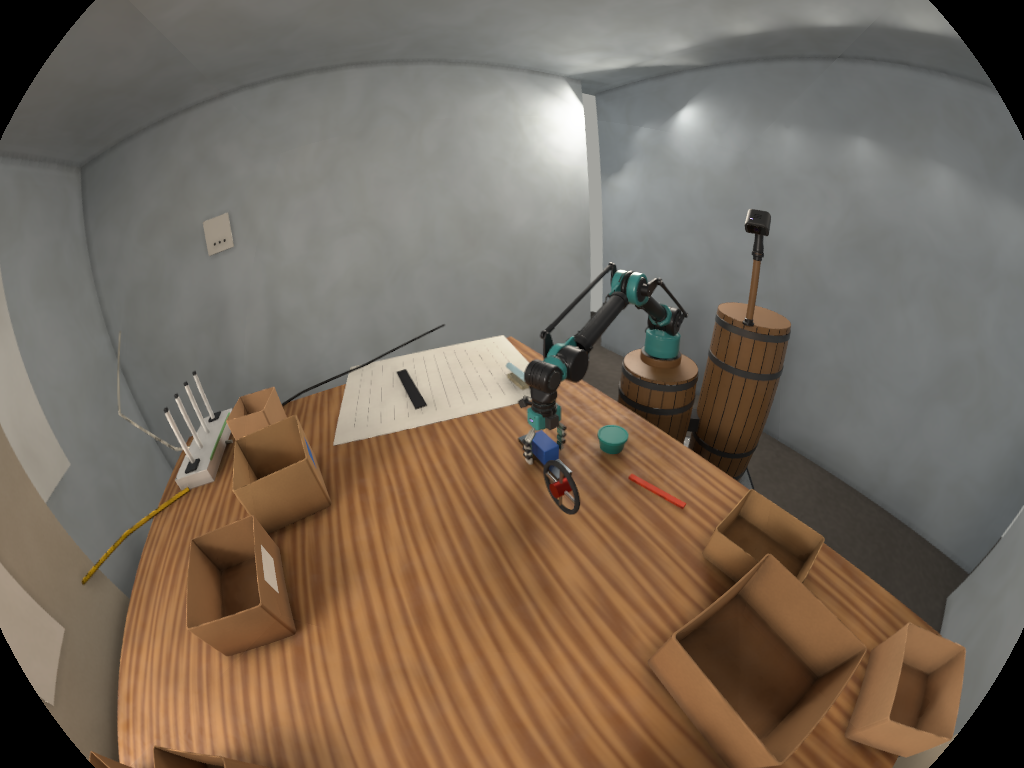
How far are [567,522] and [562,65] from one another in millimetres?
2794

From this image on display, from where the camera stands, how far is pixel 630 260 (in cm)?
276.8

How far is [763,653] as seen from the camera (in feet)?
1.256

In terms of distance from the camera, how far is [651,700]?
0.376 metres

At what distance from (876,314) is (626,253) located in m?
2.116

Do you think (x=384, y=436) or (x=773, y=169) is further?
(x=773, y=169)

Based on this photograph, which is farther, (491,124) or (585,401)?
(491,124)

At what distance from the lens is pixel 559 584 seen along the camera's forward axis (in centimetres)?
62.9

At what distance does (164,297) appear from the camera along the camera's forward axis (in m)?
1.284

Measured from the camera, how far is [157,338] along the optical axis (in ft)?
4.374

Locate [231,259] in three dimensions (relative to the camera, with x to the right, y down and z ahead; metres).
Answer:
(-1.682, -0.747, 1.468)

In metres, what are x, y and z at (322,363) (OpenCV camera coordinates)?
(-1.260, -0.136, 2.033)

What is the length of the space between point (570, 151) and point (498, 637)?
2.905 m

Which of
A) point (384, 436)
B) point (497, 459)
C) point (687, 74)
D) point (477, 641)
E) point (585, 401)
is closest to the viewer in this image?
point (477, 641)

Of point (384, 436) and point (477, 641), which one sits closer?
point (477, 641)

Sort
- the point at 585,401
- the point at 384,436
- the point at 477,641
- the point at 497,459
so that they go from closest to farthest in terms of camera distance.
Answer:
the point at 477,641, the point at 497,459, the point at 384,436, the point at 585,401

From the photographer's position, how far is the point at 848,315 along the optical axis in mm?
1261

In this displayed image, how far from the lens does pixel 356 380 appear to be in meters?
1.535

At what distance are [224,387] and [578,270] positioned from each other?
2846 millimetres

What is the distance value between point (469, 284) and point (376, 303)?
664 millimetres

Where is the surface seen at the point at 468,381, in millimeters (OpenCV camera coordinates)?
(-184, -11, 1437)

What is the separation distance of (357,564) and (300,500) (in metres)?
0.258

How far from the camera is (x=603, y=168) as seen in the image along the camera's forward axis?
261.1cm
